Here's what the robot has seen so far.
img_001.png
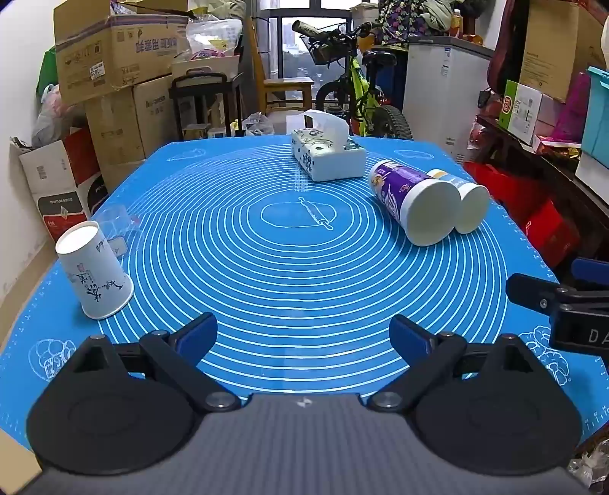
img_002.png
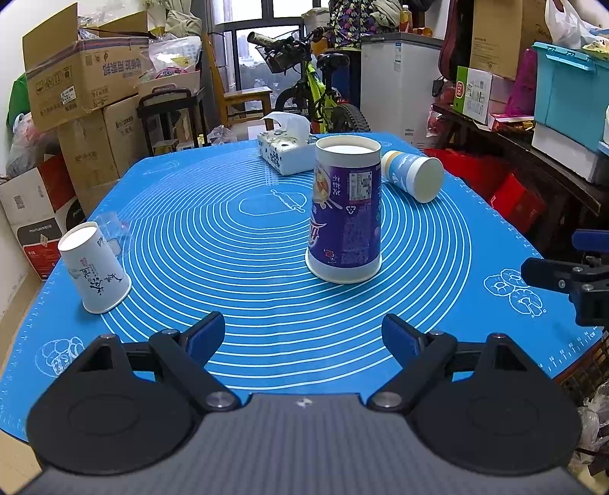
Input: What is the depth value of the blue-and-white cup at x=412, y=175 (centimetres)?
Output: 35.4 cm
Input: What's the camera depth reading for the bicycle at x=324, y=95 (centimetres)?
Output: 105.2 cm
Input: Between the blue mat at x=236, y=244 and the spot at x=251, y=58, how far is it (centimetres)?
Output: 299.6 cm
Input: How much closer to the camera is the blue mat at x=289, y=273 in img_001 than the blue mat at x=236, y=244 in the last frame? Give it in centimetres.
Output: 4.4 cm
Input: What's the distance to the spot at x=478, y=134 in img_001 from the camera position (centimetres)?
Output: 106.8 cm
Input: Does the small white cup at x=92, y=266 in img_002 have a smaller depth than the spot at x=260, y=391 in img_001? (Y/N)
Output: N
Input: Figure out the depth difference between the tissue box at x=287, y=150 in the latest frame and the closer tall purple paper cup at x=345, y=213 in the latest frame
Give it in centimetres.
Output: 21.0 cm
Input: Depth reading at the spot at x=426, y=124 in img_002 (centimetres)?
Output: 132.3 cm
